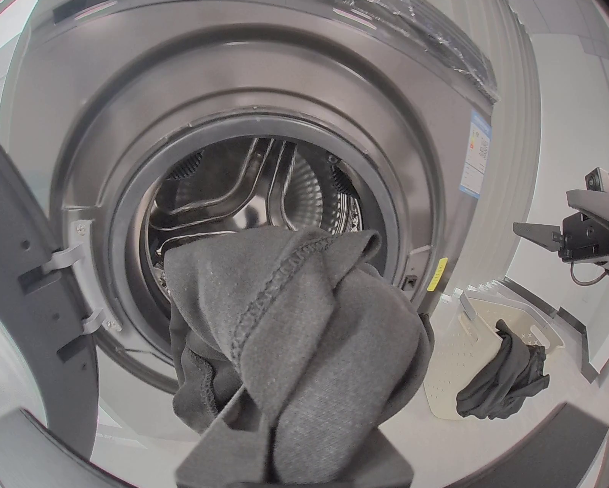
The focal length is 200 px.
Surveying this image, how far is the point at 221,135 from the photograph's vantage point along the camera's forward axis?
0.433ft

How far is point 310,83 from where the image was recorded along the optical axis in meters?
0.14

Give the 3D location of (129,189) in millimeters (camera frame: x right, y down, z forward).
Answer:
(-140, -45, 121)

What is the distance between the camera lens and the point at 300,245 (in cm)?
7.2

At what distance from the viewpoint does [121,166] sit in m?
0.12

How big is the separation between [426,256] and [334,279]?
23.5 centimetres

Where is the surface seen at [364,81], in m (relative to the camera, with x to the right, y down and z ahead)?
(0.055, -0.143, 0.143)

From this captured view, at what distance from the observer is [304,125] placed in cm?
14.7

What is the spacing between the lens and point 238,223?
43.6 cm

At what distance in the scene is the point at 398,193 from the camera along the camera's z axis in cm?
20.1

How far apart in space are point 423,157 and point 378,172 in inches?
2.40

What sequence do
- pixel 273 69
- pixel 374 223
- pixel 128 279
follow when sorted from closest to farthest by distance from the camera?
pixel 273 69
pixel 128 279
pixel 374 223

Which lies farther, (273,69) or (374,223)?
(374,223)

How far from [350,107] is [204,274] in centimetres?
17.4

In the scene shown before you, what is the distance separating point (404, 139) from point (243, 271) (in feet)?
0.65

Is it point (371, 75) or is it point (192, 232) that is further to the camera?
point (192, 232)

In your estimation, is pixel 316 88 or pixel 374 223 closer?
pixel 316 88

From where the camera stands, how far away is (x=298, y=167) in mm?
459

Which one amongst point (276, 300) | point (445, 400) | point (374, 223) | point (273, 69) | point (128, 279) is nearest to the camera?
point (276, 300)

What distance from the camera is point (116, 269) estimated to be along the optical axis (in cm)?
13.8

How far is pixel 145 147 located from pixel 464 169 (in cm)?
33.9

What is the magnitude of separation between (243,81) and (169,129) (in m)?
0.07

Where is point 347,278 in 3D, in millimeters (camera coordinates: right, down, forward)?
(15, 12, 71)
